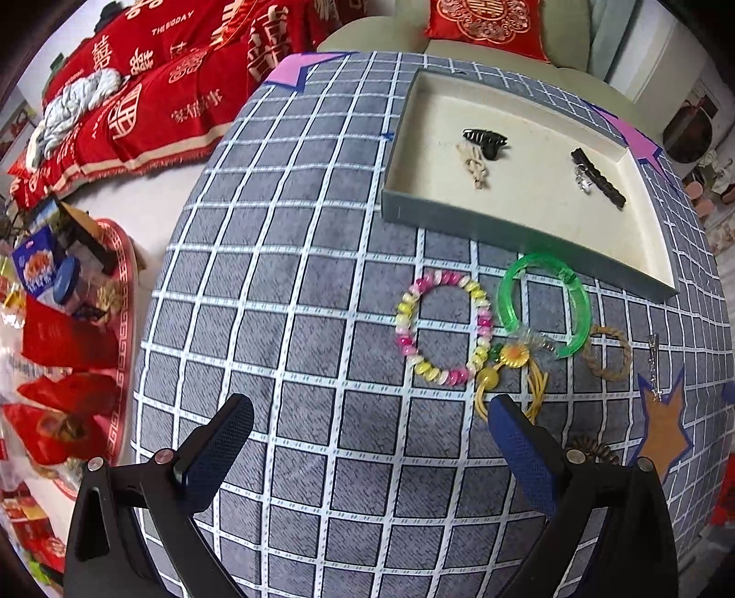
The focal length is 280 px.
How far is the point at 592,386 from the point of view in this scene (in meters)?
0.158

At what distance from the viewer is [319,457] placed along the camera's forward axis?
15.4 centimetres

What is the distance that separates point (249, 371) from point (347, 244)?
10.9cm

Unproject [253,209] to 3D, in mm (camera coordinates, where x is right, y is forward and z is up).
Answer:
(-96, 206, 86)

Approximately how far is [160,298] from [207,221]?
7.6cm

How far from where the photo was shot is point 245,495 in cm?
14.6

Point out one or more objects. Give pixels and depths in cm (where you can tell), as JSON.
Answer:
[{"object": "grey grid-patterned counter", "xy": [298, 285], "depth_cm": 18.5}, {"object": "green armchair", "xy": [459, 46]}]

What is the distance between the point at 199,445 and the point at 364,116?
300mm

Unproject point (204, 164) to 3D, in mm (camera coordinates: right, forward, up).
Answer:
(-733, 960, 660)

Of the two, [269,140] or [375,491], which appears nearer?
[375,491]

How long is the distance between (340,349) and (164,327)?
142 millimetres

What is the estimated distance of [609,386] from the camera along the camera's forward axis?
158mm

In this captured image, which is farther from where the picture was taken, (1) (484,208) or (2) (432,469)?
(1) (484,208)

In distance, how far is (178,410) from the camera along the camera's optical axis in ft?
0.529

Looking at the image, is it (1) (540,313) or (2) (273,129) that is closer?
(1) (540,313)

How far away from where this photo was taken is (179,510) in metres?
0.044

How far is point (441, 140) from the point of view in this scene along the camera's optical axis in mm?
221

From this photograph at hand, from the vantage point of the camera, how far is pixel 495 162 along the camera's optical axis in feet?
0.695
